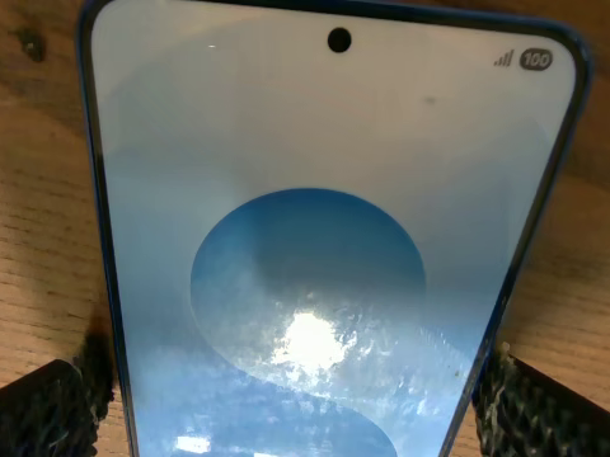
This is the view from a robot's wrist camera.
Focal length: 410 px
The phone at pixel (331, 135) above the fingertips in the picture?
Yes.

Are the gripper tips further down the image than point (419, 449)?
No.

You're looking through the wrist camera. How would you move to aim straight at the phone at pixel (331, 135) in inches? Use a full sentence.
The sideways and vertical offset from the gripper's axis to the phone is 0.3 in right and 2.2 in up.

